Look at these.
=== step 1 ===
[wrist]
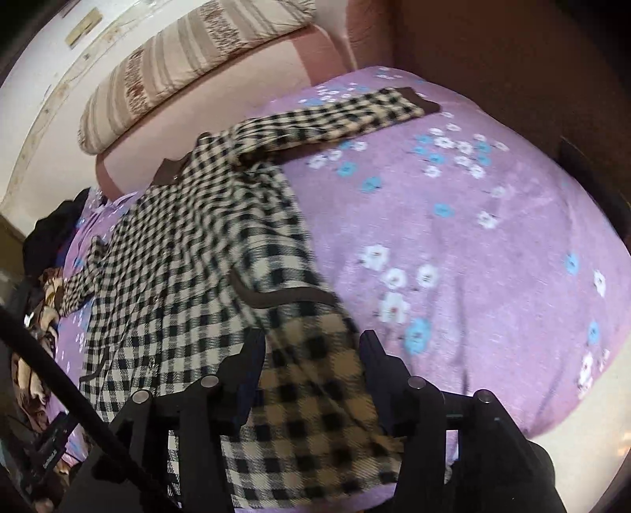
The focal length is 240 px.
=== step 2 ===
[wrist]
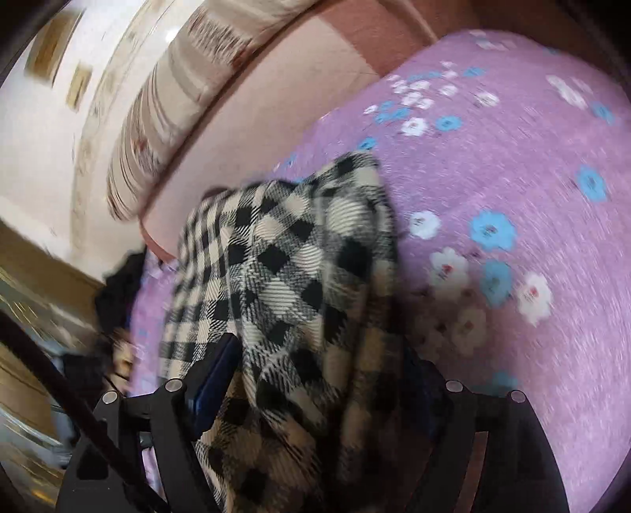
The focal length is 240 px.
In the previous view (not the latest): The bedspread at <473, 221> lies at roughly 18.8 cm from the camera.
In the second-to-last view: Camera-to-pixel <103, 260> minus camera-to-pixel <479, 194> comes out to 19.3 cm.
